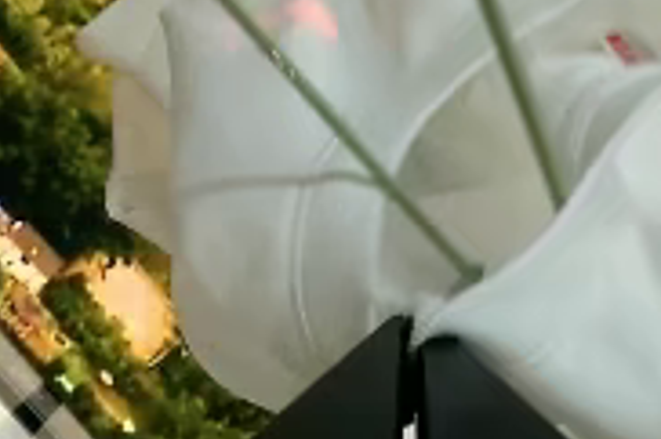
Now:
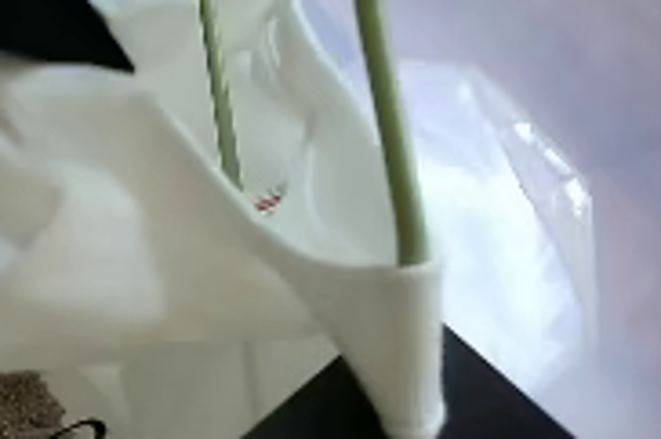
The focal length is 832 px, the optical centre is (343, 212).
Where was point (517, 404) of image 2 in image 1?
on the gripper
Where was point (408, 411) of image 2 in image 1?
moved
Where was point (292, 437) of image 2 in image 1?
on the gripper
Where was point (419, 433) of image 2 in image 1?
moved
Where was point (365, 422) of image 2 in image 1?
on the gripper
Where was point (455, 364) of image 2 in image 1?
on the gripper
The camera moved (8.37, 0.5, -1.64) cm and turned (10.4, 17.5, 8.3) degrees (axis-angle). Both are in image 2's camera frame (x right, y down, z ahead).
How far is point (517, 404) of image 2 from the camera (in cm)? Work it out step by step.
Match in image 1: it moves with the camera, so can't triangulate
Depth by eye ~ 12.3 cm
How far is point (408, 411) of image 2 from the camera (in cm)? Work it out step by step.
Match in image 1: it moved, so can't triangulate
Depth by eye ~ 12.0 cm
